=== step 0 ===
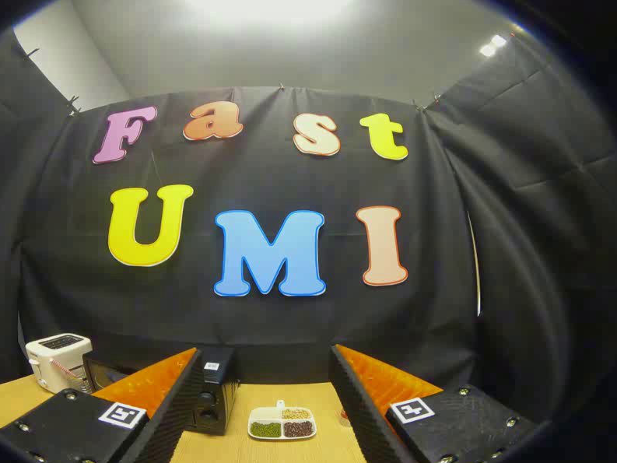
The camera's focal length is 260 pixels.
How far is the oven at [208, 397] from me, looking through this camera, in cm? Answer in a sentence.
The oven at [208, 397] sits about 33.3 centimeters away.
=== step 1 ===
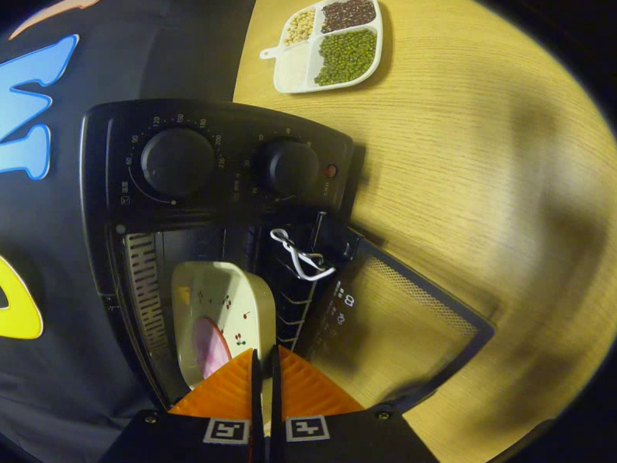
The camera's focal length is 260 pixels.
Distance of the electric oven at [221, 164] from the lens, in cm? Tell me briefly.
11.8 centimeters.
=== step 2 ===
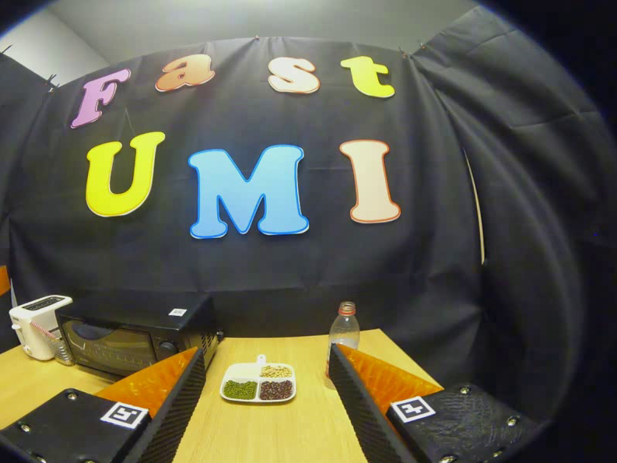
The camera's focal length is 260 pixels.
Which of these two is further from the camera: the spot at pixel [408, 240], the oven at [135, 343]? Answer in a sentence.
I think the spot at pixel [408, 240].
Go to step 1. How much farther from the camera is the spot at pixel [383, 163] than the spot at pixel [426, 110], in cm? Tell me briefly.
Roughly 3.8 centimeters.
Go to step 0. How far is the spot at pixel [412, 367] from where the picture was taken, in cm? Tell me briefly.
73.2 centimeters from the camera.
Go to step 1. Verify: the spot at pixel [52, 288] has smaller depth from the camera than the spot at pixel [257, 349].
No
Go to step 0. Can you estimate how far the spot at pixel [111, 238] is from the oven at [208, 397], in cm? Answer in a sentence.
I'd say 69.4 centimeters.
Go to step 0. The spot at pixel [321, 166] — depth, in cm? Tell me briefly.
Looks like 91.1 centimeters.
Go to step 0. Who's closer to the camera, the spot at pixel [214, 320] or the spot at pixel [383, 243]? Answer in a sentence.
The spot at pixel [214, 320] is nearer the lens.
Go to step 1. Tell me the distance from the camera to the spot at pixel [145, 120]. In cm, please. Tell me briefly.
8.7 centimeters, roughly.
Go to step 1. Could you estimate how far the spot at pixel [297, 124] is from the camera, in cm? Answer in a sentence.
The depth is 13.9 centimeters.
